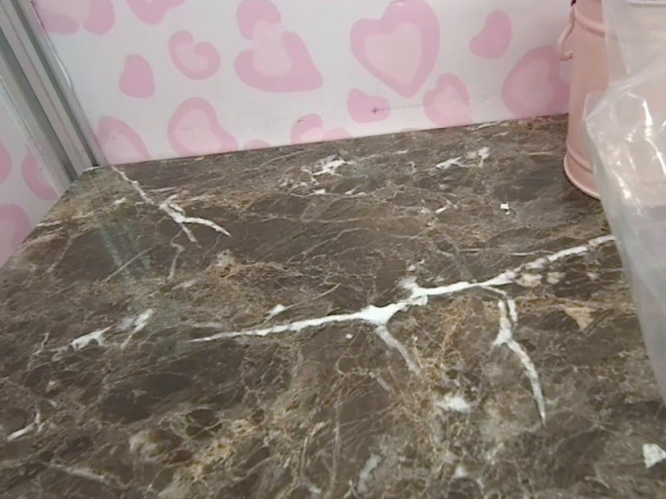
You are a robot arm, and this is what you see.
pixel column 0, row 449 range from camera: 28 cm
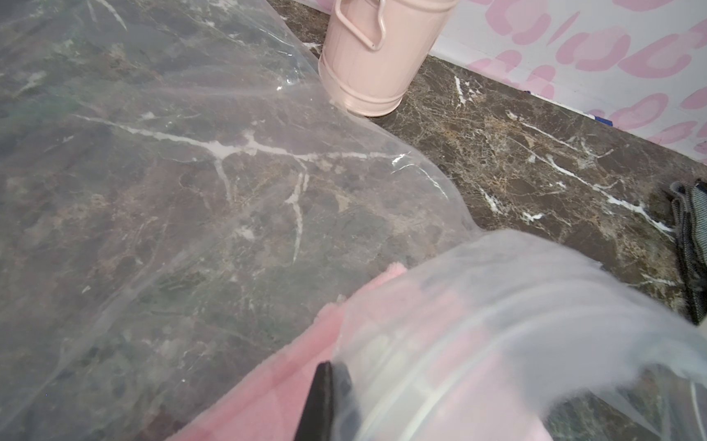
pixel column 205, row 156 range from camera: 20 cm
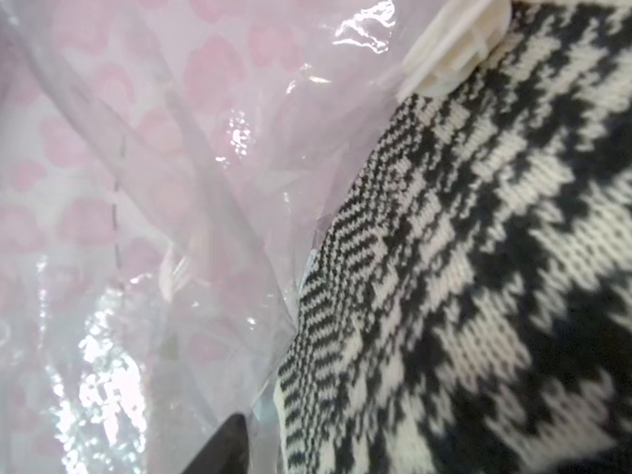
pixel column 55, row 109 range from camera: 51 cm
